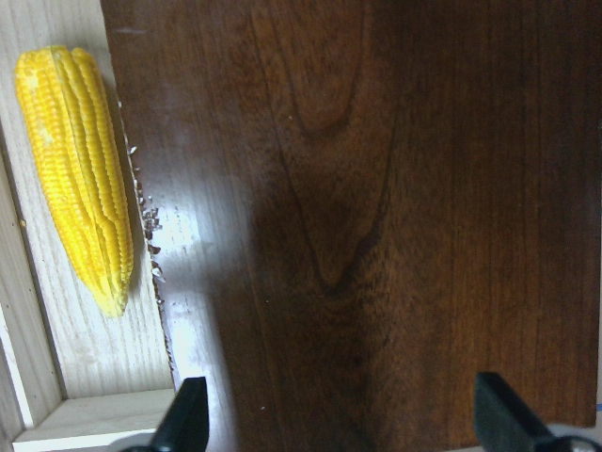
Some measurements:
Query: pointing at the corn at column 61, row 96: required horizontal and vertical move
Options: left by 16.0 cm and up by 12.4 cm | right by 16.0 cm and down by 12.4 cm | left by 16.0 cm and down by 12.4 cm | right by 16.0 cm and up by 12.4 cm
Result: left by 16.0 cm and up by 12.4 cm
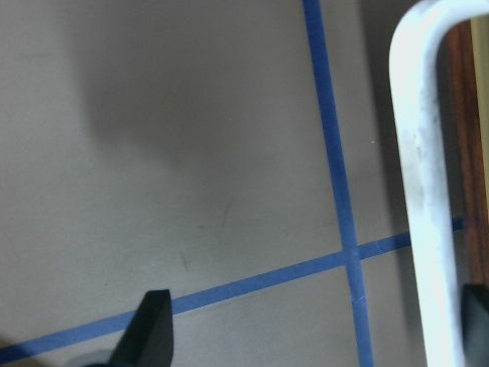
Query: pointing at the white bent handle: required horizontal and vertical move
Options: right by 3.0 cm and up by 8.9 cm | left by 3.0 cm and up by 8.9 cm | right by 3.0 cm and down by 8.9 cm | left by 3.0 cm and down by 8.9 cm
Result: right by 3.0 cm and up by 8.9 cm
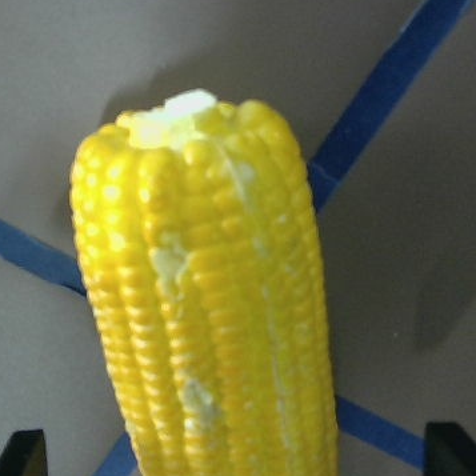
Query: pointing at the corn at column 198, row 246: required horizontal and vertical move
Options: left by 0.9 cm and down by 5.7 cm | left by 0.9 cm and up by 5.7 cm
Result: left by 0.9 cm and up by 5.7 cm
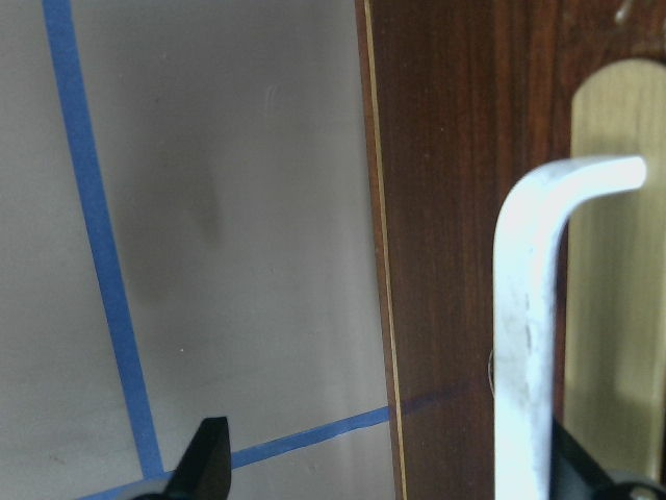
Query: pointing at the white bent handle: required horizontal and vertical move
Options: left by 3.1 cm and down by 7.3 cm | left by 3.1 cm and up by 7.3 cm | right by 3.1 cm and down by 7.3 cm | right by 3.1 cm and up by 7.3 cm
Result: right by 3.1 cm and up by 7.3 cm
